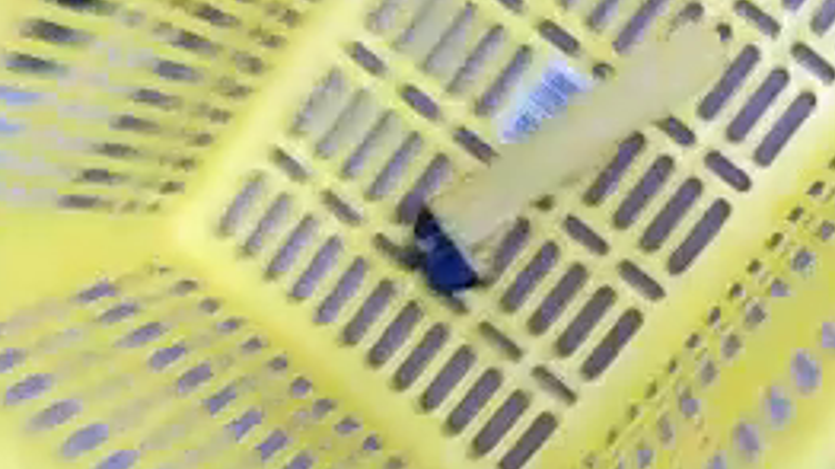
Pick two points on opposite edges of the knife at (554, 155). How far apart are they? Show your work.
Physical span ≈ 14.2 cm
Edge pixels: (424, 266), (709, 25)
Span in the image = √((709 − 424)² + (266 − 25)²) = 373 px
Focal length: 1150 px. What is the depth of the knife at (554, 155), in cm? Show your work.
Distance from the camera = focal length × physical span ÷ span in the image = 1150 × 14.2 ÷ 373 = 43.8 cm
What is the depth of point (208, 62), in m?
0.410
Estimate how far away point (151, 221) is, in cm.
45.1
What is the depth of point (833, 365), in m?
0.270
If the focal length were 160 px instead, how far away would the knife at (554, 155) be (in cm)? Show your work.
Distance from the camera = focal length × physical span ÷ span in the image = 160 × 14.2 ÷ 373 = 6.1 cm
